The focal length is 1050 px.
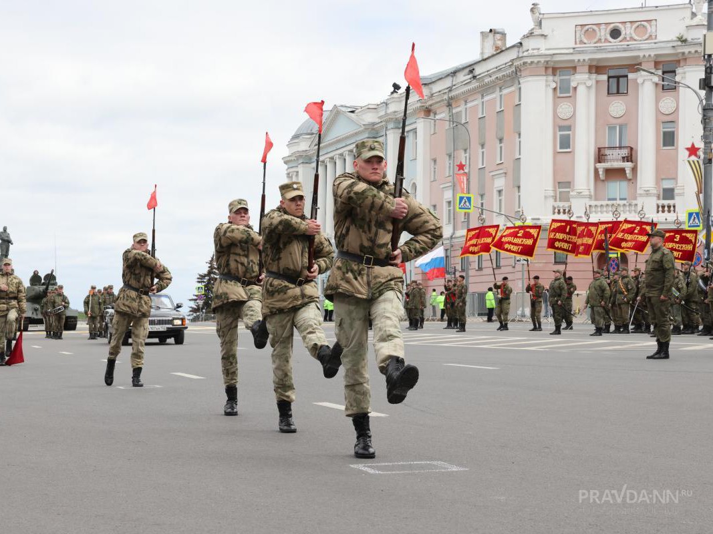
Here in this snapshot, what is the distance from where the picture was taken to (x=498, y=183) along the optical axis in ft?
194

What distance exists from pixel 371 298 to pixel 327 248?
2.09 meters

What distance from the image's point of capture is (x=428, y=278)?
6456cm

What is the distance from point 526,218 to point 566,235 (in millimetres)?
17236

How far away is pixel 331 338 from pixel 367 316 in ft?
77.0

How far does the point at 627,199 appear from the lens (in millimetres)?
54562

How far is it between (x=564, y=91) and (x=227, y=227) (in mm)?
47894

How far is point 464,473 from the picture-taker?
6.26 meters

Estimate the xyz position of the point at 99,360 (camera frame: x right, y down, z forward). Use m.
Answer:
(-4.93, 1.79, 20.14)

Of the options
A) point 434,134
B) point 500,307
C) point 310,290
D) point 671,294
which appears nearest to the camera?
point 310,290

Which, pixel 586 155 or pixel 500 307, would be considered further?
pixel 586 155

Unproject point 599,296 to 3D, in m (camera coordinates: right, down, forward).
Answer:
(7.15, 0.85, 30.80)

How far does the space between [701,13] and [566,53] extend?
699 cm

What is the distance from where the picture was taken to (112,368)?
1306 cm

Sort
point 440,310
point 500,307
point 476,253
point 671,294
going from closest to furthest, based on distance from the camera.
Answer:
point 671,294 → point 500,307 → point 476,253 → point 440,310

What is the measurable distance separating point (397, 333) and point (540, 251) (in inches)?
1928

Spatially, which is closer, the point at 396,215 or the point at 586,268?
the point at 396,215

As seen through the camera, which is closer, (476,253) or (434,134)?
(476,253)

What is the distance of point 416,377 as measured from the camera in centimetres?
624

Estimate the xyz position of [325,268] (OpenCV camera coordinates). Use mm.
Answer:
(-255, 14, 8688)

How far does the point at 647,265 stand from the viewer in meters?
17.1

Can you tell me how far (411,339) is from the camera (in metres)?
28.3

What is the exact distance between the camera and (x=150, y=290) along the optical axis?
41.7ft
